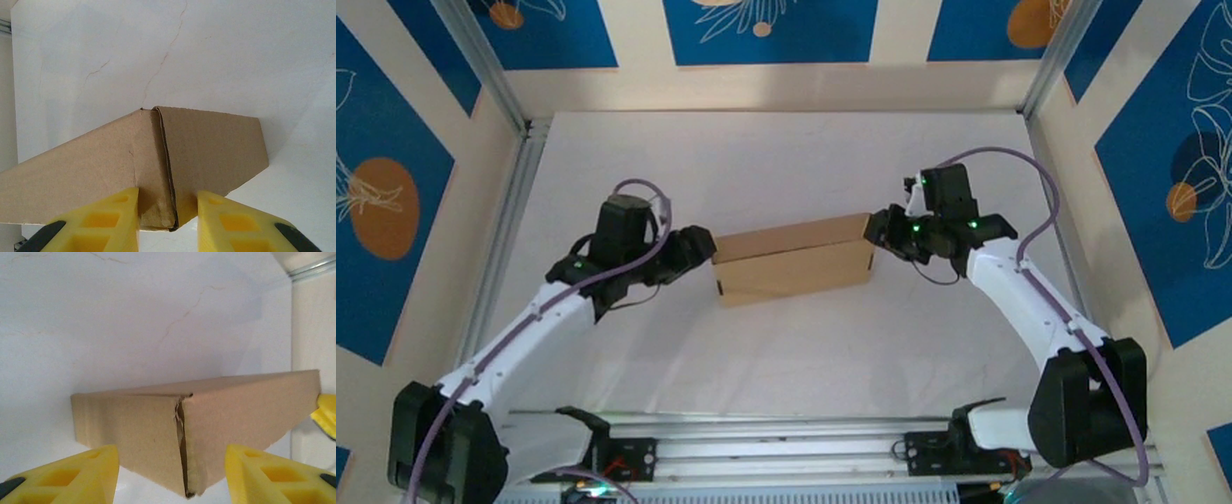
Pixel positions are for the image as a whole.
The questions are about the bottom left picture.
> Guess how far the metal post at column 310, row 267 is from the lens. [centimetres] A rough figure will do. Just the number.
69
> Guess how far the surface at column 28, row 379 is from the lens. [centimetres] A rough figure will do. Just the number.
19
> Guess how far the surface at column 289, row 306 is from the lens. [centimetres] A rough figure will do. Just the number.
69
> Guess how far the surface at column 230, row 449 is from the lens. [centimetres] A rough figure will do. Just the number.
9
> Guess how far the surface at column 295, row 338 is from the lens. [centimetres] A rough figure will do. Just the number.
72
